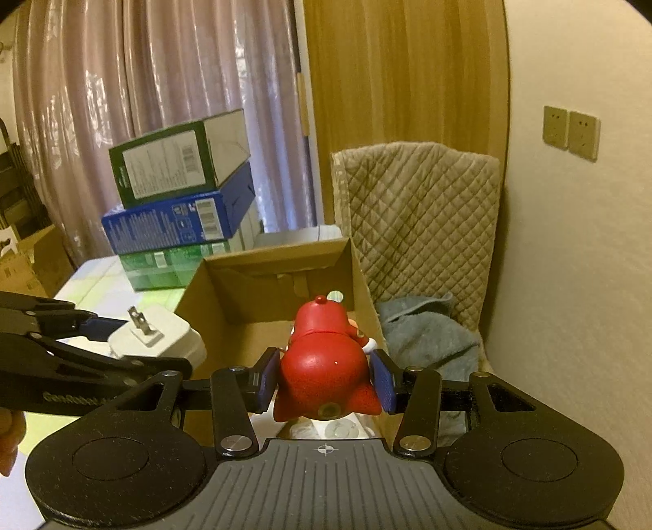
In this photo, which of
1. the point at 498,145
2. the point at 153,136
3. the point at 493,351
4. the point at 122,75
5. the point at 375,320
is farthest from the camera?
the point at 122,75

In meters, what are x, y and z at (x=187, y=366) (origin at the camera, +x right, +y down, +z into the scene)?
(-0.090, 0.055, 0.182)

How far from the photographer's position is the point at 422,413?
68 millimetres

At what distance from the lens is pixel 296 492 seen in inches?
1.71

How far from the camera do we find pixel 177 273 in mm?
557

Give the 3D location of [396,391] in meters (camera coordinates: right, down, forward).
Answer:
(0.024, 0.036, 0.095)

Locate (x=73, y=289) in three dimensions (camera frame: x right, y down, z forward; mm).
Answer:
(-680, 19, 624)

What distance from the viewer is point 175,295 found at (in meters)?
0.562

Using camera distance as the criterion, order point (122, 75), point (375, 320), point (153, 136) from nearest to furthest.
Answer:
point (375, 320) < point (153, 136) < point (122, 75)

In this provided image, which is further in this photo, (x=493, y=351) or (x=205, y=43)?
(x=205, y=43)

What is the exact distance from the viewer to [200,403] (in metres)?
0.085

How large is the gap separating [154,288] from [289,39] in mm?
1232

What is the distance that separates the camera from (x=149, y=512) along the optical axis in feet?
0.107

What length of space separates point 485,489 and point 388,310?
0.711m

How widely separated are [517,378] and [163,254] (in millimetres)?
954

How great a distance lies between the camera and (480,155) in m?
0.623

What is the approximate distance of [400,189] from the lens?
64.5cm

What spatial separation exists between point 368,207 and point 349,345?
57.2cm

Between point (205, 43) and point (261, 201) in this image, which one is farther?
point (261, 201)

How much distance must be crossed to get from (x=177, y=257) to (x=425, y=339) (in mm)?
539

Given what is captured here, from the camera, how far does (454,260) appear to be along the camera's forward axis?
72.4 cm

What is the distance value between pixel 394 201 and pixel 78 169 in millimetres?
1782

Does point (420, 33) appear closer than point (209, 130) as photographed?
No
